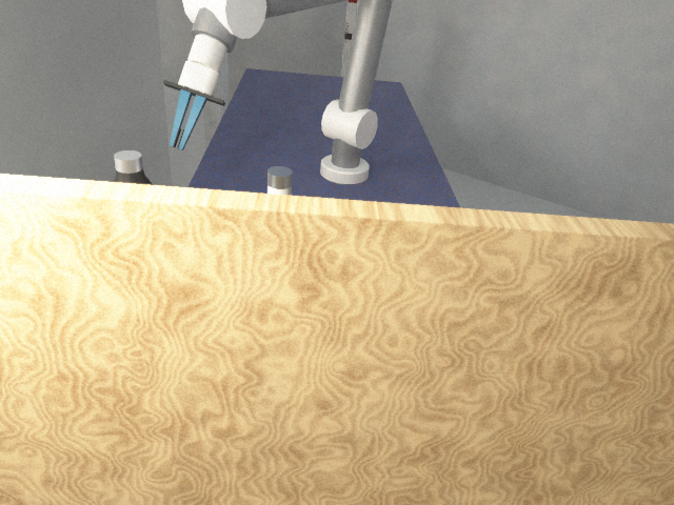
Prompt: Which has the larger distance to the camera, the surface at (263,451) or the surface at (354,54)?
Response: the surface at (354,54)

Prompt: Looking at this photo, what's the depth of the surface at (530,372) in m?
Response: approximately 0.34m

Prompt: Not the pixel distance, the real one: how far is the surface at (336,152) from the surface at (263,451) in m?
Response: approximately 1.00m

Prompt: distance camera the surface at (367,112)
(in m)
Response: approximately 1.23m

